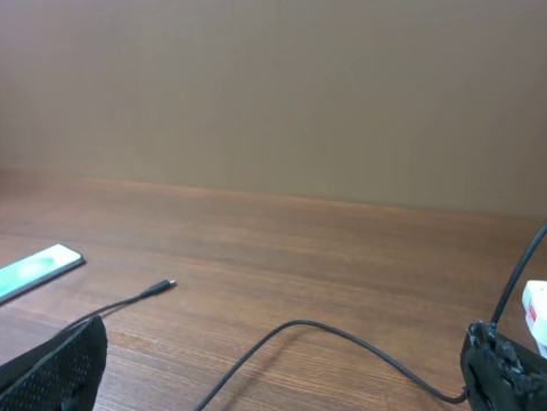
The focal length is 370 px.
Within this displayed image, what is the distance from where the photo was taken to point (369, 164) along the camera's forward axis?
611 millimetres

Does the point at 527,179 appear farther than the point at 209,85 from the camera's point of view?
No

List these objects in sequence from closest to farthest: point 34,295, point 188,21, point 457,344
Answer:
point 457,344 → point 34,295 → point 188,21

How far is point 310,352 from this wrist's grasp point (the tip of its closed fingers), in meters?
0.26

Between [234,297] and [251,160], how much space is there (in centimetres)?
32.5

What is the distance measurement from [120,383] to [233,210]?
13.68 inches

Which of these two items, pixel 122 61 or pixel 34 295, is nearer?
pixel 34 295

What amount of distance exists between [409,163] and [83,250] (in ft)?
1.66

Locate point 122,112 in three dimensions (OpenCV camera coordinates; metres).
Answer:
(-0.297, -0.184, 0.737)

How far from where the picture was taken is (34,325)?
38.7 centimetres

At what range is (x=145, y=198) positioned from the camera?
0.69m

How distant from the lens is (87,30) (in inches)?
27.07

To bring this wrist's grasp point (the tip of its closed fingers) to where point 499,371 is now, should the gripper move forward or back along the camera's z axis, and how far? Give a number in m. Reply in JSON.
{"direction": "back", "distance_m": 0.017}

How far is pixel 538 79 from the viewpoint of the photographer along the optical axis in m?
0.49

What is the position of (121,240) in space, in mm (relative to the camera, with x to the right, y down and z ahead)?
(-222, 51, 547)

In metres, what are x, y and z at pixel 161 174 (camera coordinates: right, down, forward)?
(-0.229, -0.064, 0.764)

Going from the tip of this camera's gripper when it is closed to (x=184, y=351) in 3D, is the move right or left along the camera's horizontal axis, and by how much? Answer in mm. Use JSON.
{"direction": "left", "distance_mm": 85}

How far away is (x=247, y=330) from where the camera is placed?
0.36 meters

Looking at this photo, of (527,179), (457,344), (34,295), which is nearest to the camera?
(457,344)

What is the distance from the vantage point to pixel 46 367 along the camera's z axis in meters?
0.07

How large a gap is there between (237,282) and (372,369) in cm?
18.5

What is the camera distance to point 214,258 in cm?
49.0

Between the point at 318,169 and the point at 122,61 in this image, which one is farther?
the point at 122,61

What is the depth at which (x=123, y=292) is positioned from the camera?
430mm

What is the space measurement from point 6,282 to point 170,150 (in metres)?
0.36

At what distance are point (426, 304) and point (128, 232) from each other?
1.411ft

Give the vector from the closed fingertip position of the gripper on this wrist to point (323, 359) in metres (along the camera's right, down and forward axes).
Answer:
(0.042, 0.102, 0.233)
